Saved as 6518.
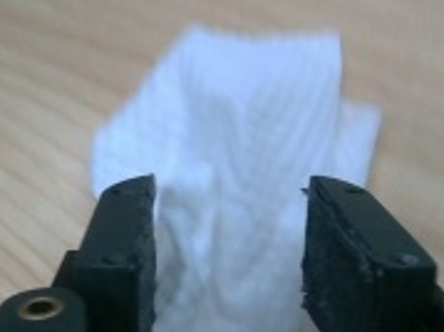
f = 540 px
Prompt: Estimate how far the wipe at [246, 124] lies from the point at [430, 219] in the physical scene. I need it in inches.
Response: 2.0

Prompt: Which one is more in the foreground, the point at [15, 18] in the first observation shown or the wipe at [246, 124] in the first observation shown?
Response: wipe at [246, 124] in the first observation shown

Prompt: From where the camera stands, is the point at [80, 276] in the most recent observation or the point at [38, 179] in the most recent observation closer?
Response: point at [80, 276] in the most recent observation

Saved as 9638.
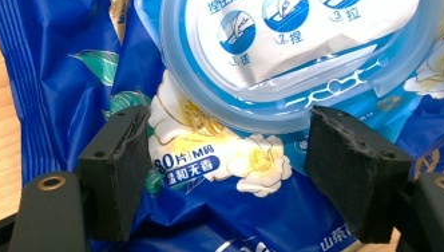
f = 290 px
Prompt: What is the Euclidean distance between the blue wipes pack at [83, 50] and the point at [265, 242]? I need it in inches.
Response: 3.2

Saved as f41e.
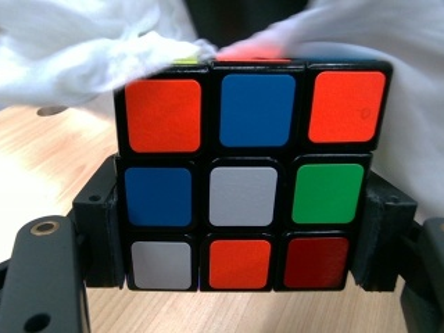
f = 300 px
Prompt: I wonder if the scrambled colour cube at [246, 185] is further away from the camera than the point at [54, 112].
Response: No

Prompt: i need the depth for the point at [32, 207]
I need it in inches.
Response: 10.3

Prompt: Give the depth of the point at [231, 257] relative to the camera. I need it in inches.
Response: 3.2

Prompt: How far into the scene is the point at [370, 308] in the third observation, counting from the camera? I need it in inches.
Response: 7.1

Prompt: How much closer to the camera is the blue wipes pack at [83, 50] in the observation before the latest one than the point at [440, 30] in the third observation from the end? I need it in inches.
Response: 2.8

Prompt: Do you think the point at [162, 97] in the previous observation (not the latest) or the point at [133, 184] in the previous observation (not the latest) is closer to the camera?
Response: point at [133, 184] in the previous observation (not the latest)

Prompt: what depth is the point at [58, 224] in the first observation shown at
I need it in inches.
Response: 5.3

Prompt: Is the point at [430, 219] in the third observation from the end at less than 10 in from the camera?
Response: Yes

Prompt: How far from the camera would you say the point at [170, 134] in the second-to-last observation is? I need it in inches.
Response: 3.6

